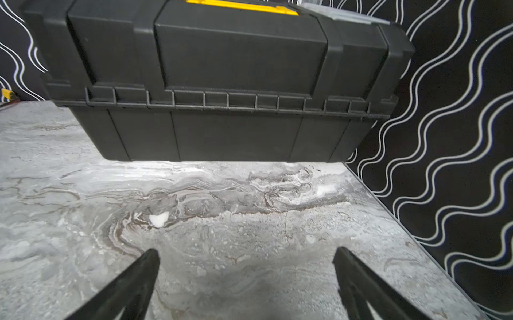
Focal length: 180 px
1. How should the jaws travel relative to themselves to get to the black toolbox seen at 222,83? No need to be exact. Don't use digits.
Thirty-two millimetres to the left, then sixty-seven millimetres up, then one hundred fifty-two millimetres forward.
